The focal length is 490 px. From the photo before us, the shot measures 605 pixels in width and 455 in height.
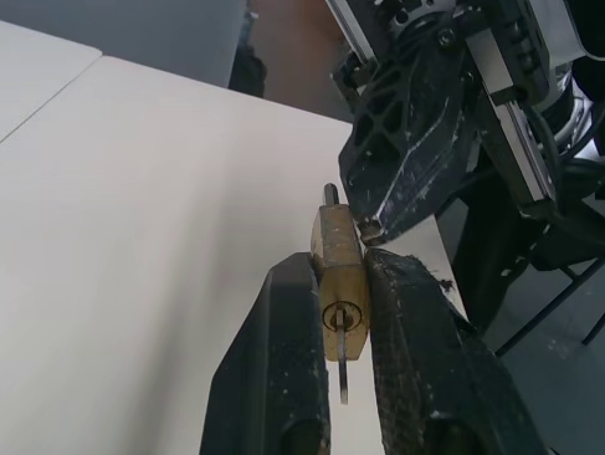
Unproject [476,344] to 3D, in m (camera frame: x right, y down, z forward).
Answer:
(0.024, 0.017, 0.069)

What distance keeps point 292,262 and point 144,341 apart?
0.639ft

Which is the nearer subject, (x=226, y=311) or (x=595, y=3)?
(x=595, y=3)

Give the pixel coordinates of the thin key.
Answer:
(342, 374)

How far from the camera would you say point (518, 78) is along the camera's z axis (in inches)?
5.18

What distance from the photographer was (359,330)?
0.310 ft

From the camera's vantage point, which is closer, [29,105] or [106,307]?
[106,307]

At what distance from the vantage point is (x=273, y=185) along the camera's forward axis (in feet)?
1.380

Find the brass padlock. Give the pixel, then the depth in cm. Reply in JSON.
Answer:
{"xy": [338, 275], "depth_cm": 9.4}

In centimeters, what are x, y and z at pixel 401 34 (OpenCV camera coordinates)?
(3.0, -5.8, 14.6)

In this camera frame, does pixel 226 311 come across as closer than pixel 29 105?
Yes

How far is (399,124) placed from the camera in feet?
0.411

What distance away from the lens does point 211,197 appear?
15.06 inches

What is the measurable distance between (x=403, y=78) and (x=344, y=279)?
66 mm

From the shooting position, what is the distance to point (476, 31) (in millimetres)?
131

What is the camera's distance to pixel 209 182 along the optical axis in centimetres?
39.7

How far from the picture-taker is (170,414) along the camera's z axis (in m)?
0.235

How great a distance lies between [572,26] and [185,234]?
0.264m
